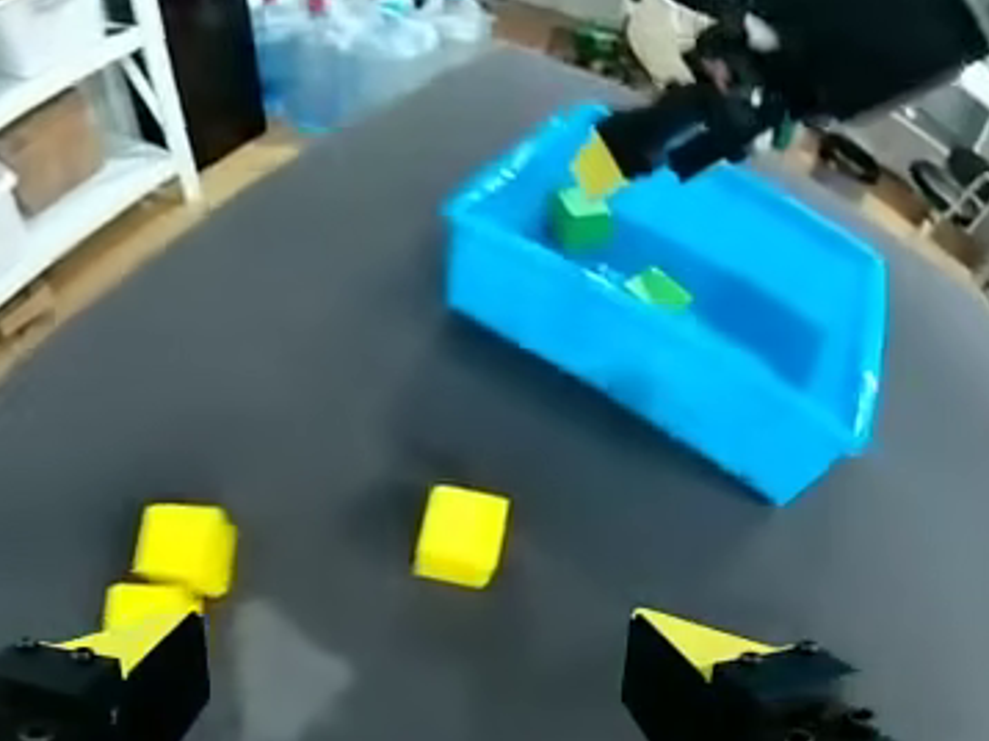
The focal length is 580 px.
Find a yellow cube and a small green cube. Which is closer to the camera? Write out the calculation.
Yellow cube: at (462, 518), depth ≈ 22.7 cm
Small green cube: at (581, 219), depth ≈ 33.3 cm
Compare the depths: 22.7 < 33.3
Answer: yellow cube
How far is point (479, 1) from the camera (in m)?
2.324
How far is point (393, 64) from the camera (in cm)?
137.2
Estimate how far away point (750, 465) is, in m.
0.253
